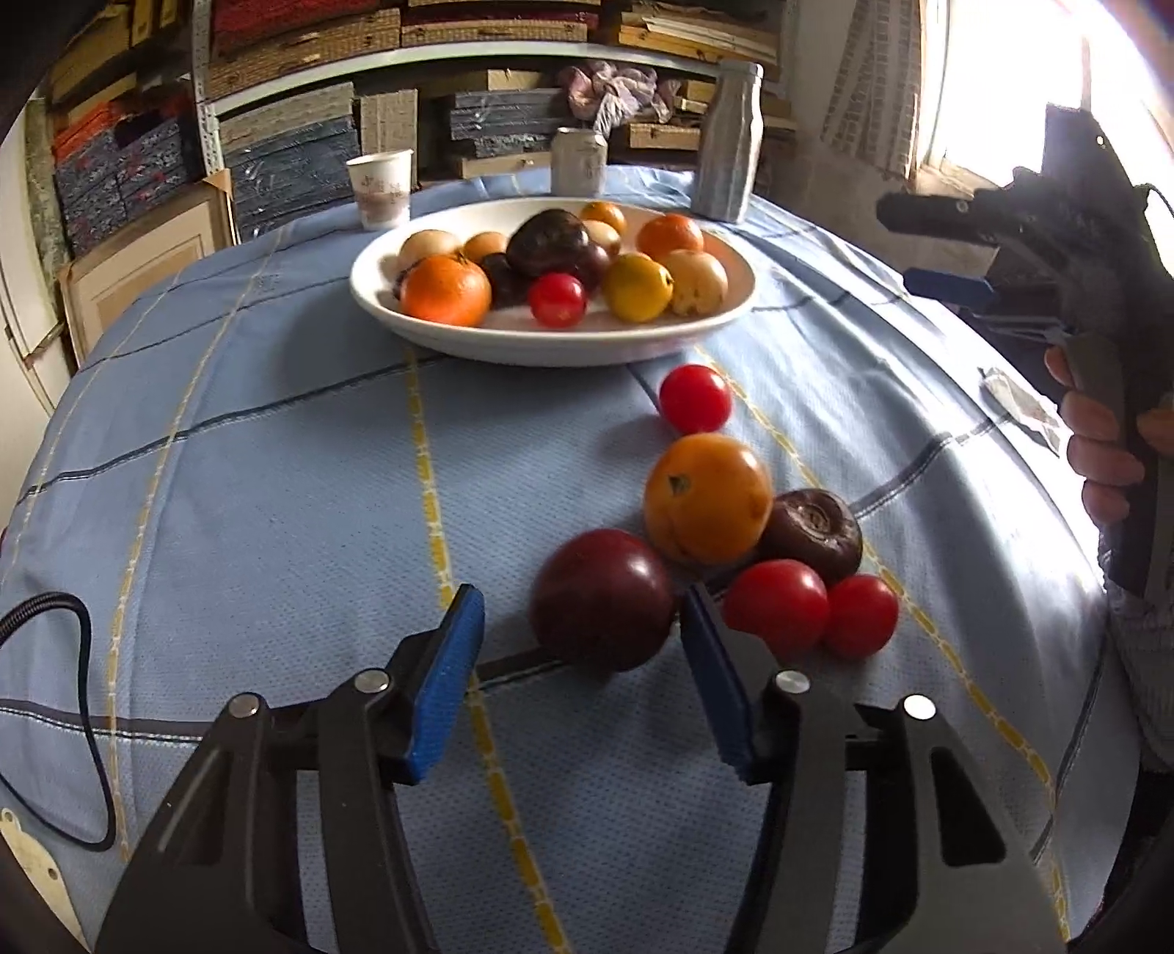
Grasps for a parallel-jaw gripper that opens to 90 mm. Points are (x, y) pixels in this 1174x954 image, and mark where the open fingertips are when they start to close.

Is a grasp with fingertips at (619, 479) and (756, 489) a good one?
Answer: Yes

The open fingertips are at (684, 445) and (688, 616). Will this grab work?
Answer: Yes

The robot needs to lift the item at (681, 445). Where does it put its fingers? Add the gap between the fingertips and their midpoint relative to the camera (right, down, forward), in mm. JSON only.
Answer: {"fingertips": [[609, 547], [775, 509]], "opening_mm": 66, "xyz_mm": [41, 15, 151]}

